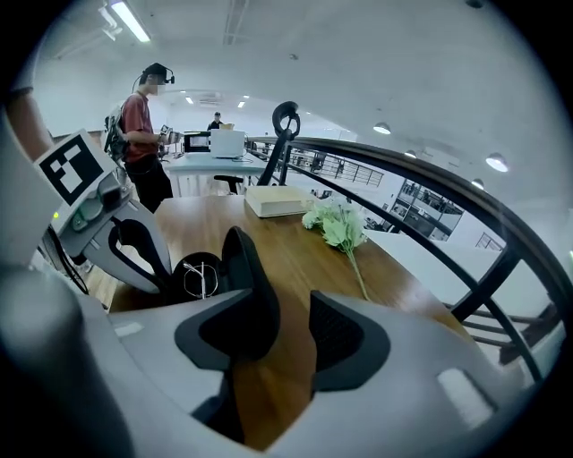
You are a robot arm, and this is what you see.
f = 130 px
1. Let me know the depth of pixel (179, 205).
356 mm.
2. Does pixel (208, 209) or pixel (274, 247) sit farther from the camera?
Pixel (208, 209).
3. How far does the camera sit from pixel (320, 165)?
4528 mm.
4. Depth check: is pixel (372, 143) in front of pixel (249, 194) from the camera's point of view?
No.
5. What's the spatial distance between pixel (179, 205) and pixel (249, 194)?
224 mm.
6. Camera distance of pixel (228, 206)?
403 mm.
